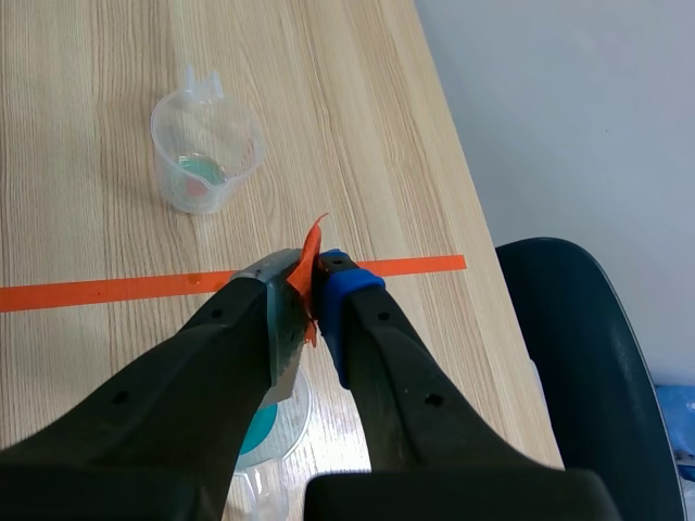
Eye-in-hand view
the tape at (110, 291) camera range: 36.3 cm.
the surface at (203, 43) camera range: 49.2 cm.
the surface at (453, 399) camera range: 6.6 cm.
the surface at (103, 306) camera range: 35.8 cm.
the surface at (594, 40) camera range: 79.3 cm.
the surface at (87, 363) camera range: 33.9 cm.
